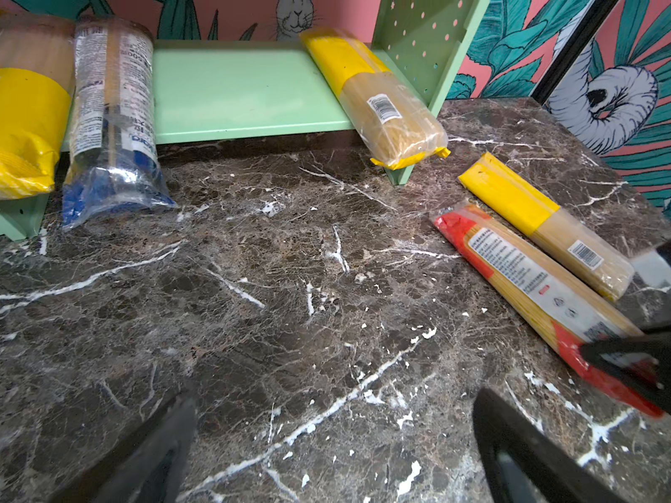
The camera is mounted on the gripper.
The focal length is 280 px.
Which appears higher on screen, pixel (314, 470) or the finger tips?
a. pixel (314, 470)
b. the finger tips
b. the finger tips
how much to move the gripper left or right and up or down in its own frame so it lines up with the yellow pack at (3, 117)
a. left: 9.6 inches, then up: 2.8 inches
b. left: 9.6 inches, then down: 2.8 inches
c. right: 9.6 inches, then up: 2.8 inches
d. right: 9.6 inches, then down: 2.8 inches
a. left: 9.6 inches, then up: 2.8 inches
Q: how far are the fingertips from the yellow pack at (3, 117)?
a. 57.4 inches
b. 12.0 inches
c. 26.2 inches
b. 12.0 inches
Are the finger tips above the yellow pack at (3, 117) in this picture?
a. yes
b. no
b. no
